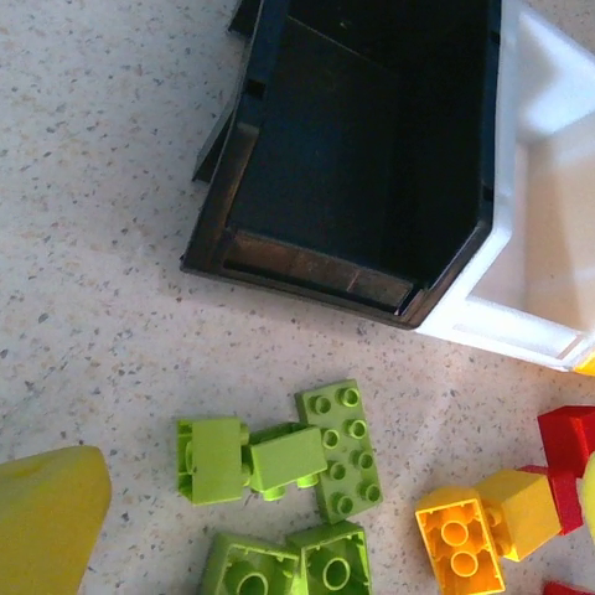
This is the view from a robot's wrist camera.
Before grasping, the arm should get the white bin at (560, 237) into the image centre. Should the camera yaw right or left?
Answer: Right
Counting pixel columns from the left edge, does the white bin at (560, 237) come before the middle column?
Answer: No
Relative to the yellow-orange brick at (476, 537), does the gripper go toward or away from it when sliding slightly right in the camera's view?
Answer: Toward
